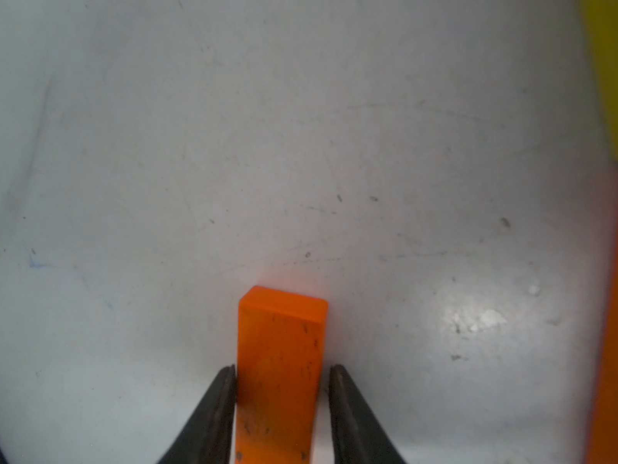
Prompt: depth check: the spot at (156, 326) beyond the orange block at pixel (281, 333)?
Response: yes

